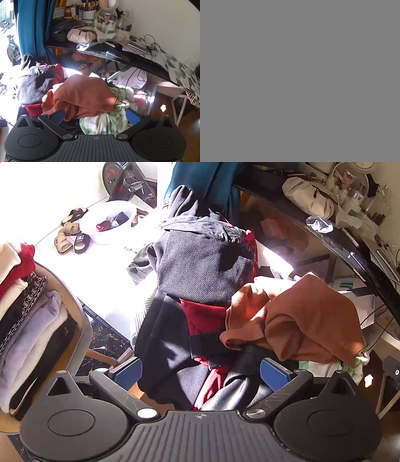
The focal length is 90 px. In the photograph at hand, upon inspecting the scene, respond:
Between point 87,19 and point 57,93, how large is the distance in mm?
742

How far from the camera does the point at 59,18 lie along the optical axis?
60.2 centimetres

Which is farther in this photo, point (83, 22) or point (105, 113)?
point (83, 22)

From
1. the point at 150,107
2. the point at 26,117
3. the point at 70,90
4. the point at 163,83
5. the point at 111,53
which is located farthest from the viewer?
the point at 150,107

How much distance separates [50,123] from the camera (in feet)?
0.231

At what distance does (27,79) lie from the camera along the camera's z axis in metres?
0.426

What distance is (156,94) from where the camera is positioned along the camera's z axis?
1.350 metres

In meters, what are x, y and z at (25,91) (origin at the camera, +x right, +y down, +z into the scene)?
(-0.382, 0.021, 0.403)

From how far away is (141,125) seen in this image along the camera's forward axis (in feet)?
0.223

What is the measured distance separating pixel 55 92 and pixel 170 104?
1795 mm

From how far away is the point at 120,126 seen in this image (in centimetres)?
38.5

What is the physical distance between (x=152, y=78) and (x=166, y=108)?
2.158ft

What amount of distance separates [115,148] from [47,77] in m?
0.563

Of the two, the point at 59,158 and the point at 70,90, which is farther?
the point at 70,90

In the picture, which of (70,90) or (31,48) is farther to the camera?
(31,48)

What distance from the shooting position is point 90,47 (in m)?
0.598

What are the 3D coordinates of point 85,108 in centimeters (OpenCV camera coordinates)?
(-4.4, 9.2, 38.6)

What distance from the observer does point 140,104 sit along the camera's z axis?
0.946m

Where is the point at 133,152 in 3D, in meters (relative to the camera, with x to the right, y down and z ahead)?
(0.022, 0.037, 0.041)

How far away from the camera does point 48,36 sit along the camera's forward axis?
23.10 inches

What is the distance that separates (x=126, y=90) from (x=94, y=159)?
66.4cm

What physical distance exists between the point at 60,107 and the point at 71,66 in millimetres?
621

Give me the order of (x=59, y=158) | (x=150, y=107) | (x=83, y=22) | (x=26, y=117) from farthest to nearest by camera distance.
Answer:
(x=150, y=107), (x=83, y=22), (x=26, y=117), (x=59, y=158)
